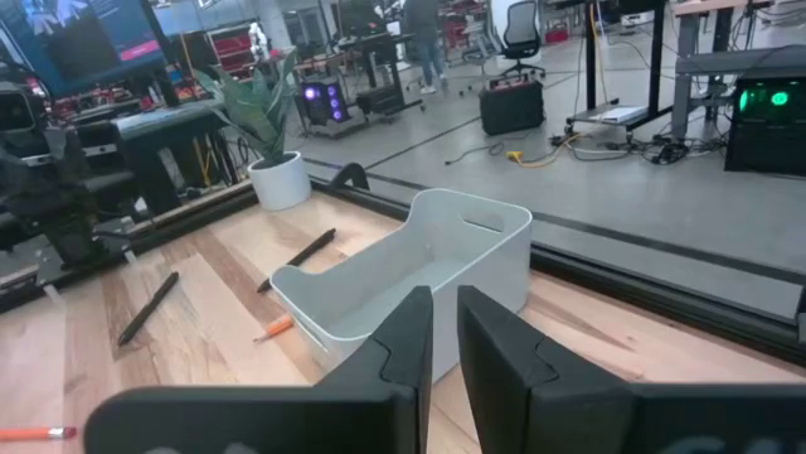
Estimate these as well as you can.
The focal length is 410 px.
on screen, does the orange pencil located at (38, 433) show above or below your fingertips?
The orange pencil located at (38, 433) appears below the fingertips in the 2D image.

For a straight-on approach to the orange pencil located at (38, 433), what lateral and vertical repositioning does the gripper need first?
Shift 31.9 centimetres to the left and 22.4 centimetres down.

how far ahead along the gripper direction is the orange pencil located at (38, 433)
16.4 centimetres ahead.

